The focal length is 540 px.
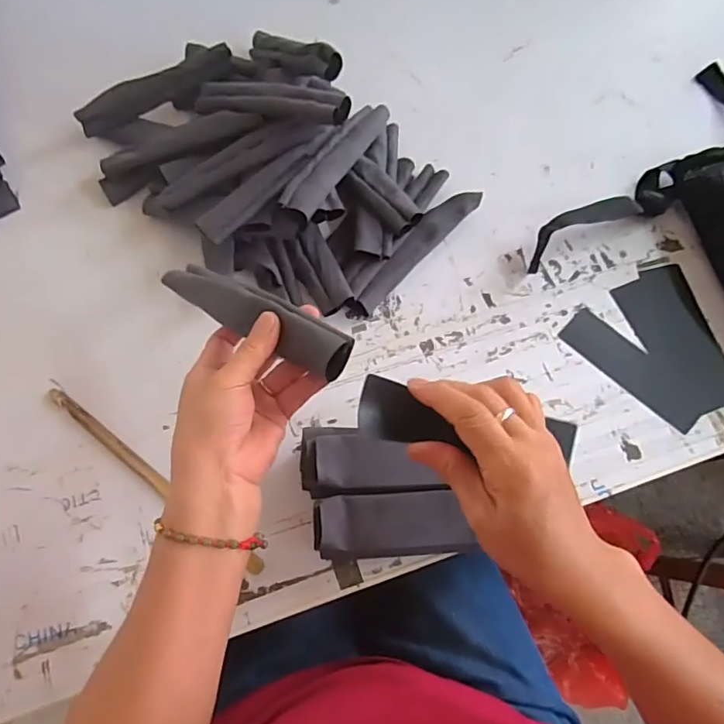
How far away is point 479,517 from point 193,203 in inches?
16.83

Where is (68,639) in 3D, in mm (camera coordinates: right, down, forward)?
(-256, 241, 434)

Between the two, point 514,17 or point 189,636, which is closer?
point 189,636

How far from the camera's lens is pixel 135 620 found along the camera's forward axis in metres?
0.303

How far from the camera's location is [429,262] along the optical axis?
0.584 meters

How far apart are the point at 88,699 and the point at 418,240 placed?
482mm

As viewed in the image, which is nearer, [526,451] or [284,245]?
[526,451]

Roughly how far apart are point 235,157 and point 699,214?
0.489 metres

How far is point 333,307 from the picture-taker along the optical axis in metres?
0.535

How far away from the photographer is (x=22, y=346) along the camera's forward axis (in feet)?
1.755

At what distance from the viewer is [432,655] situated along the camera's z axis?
1.612 feet

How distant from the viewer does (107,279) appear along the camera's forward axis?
1.867 ft

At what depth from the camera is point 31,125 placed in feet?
2.129

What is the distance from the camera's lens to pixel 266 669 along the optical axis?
471mm

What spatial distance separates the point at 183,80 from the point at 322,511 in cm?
50.3

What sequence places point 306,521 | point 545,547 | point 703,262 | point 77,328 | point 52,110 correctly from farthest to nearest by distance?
point 52,110 > point 703,262 > point 77,328 > point 306,521 > point 545,547

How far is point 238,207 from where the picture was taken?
1.707ft

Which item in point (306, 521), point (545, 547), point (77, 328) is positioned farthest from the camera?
point (77, 328)

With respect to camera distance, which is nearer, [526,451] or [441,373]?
[526,451]

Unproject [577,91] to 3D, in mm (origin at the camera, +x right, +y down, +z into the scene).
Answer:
(258, -326, 693)

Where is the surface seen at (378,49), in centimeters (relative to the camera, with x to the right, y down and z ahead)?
(1.7, -38.5, 69.2)

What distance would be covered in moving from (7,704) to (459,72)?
31.90 inches

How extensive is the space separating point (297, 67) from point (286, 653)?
1.926 ft
